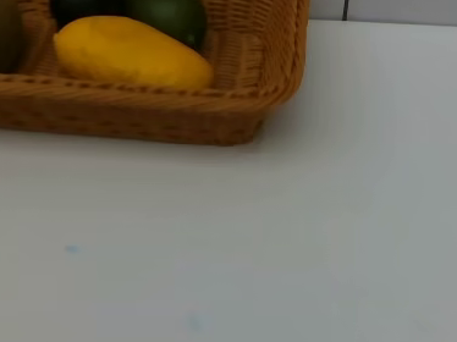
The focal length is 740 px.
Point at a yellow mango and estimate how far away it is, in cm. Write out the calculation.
Pixel: (108, 49)
Opposite edges: (53, 43), (203, 57)
Span in pixels = √((203 - 53)² + (57 - 43)²) = 151 px
Physical span ≈ 11.2 cm
Depth = focal length · physical span / span in pixels = 740 · 11.2 / 151 = 54.9 cm
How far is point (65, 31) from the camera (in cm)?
55.8
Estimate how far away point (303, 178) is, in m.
0.544
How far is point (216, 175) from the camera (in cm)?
54.2
